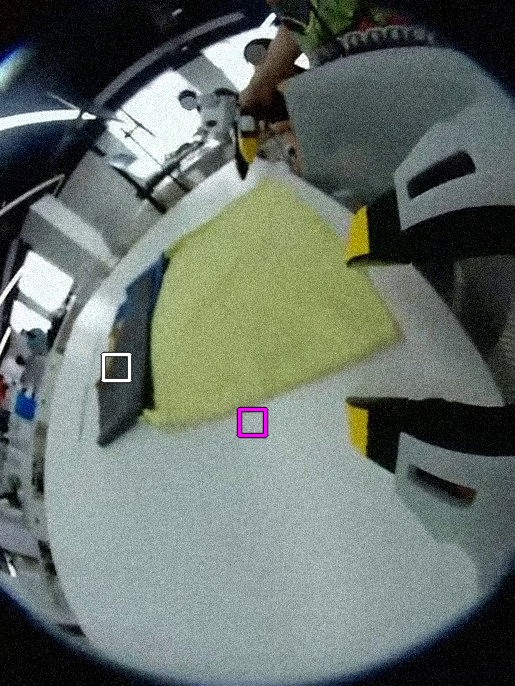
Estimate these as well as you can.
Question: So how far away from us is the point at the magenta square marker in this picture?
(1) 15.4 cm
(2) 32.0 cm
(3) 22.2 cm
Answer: (1) 15.4 cm

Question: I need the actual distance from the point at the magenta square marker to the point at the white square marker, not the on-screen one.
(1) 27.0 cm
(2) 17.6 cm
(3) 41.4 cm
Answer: (1) 27.0 cm

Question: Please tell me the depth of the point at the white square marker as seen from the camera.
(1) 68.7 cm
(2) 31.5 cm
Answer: (2) 31.5 cm

